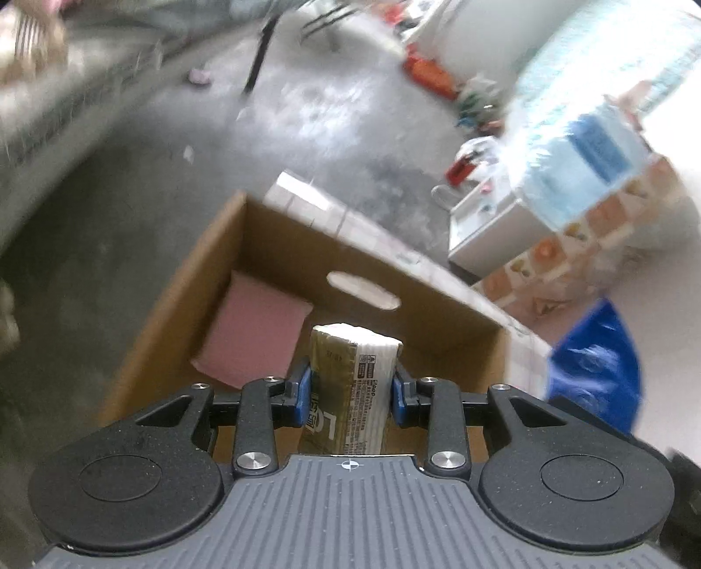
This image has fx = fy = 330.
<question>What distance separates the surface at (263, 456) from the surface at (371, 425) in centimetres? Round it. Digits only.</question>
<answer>6</answer>
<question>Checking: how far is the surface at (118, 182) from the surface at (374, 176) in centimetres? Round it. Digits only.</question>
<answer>84</answer>
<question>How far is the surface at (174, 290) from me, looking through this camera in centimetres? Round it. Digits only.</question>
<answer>19</answer>
